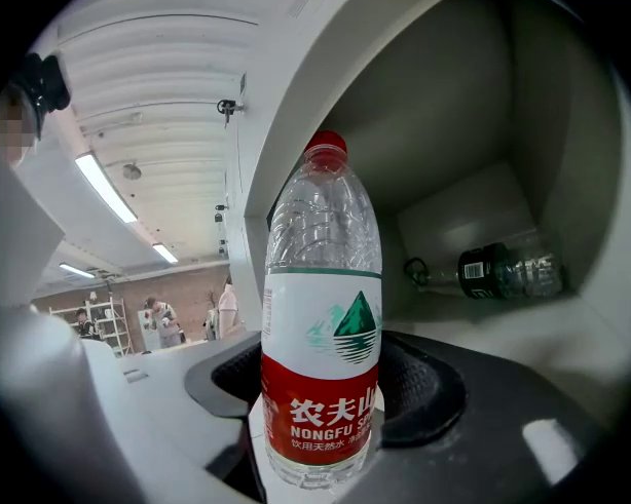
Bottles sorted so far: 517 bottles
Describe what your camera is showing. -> A gripper holds an upright clear plastic bottle with a red cap beside an open compartment where another clear bottle lies on its side, with people and shelving in the room behind.
Pixel (x=215, y=138) is it farther from camera than pixel (x=350, y=267)? True or false? -> True
How far is pixel (x=285, y=259) from where the picture was taken, in cm? -> 7.7 centimetres
If you measured straight from pixel (x=260, y=258) to the label at (x=323, y=393) with a ruler, what would you get, in cm? -> 14.2 centimetres
What's nearer the camera in this picture, the label at (x=323, y=393) or pixel (x=209, y=199)? -> The label at (x=323, y=393)
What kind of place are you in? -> You are indoors in a bright room with a white ridged ceiling and strip lights.
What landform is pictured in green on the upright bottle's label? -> Mountain
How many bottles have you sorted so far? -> 517 bottles
